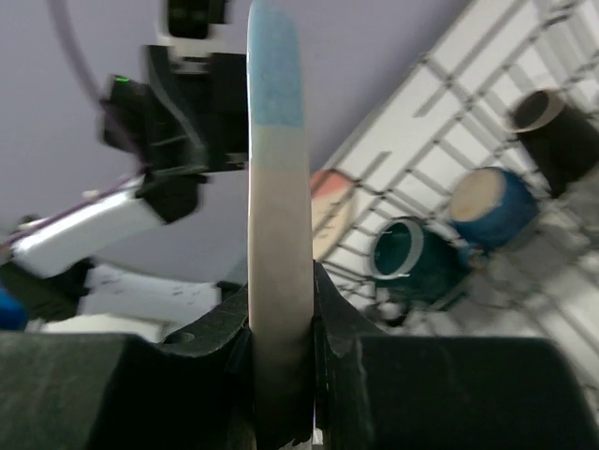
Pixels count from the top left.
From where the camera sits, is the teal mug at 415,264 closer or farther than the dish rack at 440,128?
closer
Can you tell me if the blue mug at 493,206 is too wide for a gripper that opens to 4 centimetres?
yep
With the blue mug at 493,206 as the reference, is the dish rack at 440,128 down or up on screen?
up
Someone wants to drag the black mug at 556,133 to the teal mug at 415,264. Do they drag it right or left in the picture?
left
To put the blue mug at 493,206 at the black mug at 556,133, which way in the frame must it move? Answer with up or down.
up
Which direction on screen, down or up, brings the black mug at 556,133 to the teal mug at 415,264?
down
